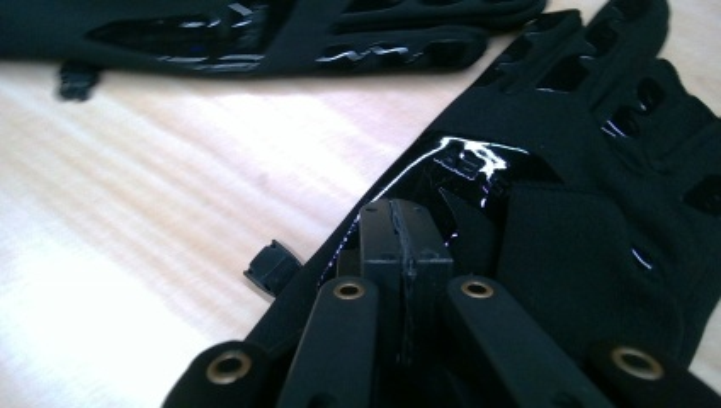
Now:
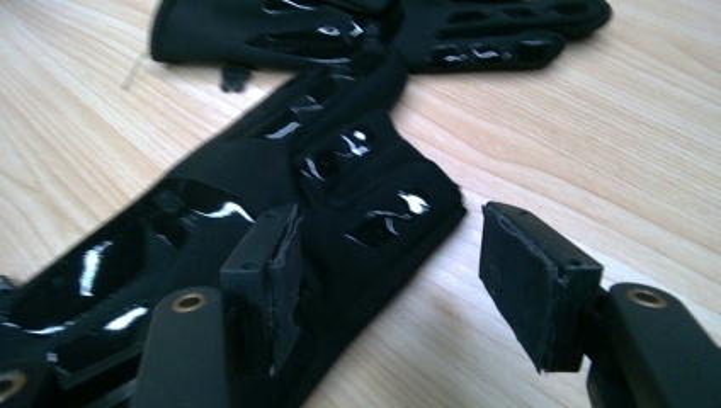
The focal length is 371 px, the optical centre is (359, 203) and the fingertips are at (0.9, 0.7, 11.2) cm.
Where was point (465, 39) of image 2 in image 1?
[366, 34]
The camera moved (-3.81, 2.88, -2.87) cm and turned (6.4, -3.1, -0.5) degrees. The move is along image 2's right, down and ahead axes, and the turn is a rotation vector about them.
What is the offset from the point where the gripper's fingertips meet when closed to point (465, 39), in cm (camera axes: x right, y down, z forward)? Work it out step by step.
Match in image 1: (366, 34)
Lens distortion: small
Without the rotation = (366, 34) rotated by (-6.4, 3.1, 0.5) degrees = (387, 82)
Disparity in x = 387 - 465 = -78 px
Pixels from centre = 387 - 359 = 28 px
Depth = (focal length × move right - pixels from centre × move ahead) / disparity = (371 × (-3.81) - 28 × (-2.87)) / (-78) = (-1413.51 - (-80.36)) / (-78) = -1333.15 / (-78) = 17.1 cm
Right of the camera = (x - centre x) × depth / focal length = (465 - 359) × 17.1 / 371 = 4.9 cm
Down from the camera = (y - centre y) × depth / focal length = (39 - 203) × 17.1 / 371 = -7.6 cm
From the fingertips = (right, down, depth) - fingertips = (4.9, -7.6, 17.1) - (0.9, 0.7, 11.2) = (4.0, -8.3, 5.9) cm
Between the fingers? no
